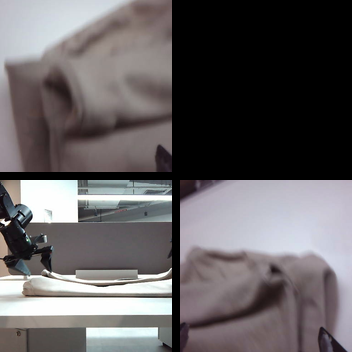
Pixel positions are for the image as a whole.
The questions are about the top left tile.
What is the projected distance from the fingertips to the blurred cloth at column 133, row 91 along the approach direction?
around 1.4 in
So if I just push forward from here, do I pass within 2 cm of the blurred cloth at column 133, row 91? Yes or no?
no
